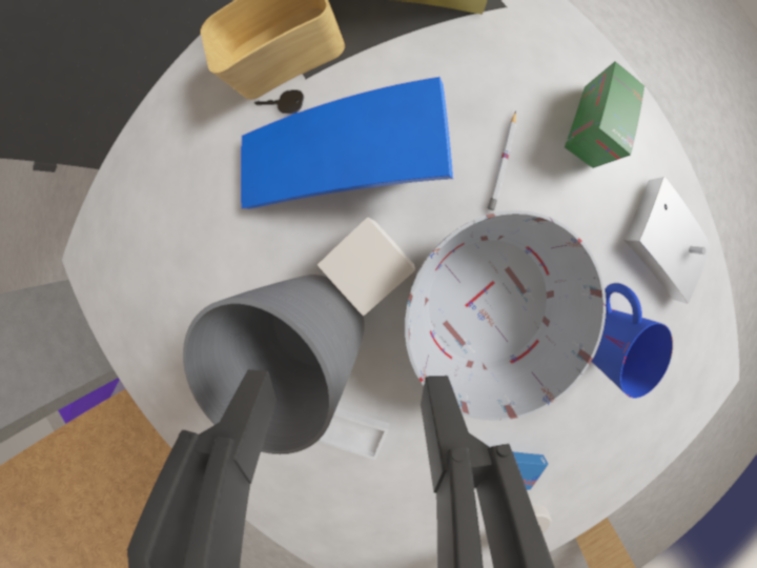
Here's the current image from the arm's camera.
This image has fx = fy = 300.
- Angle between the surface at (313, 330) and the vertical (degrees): 0°
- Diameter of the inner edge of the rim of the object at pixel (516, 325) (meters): 0.16 meters
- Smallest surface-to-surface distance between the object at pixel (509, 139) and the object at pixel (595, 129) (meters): 0.06 meters
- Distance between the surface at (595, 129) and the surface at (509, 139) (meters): 0.09 meters
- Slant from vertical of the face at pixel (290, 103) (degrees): 89°
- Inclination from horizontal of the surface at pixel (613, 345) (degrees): 86°
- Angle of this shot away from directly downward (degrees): 10°
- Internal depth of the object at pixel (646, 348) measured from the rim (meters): 0.08 meters
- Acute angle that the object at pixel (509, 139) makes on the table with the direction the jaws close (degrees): 74°
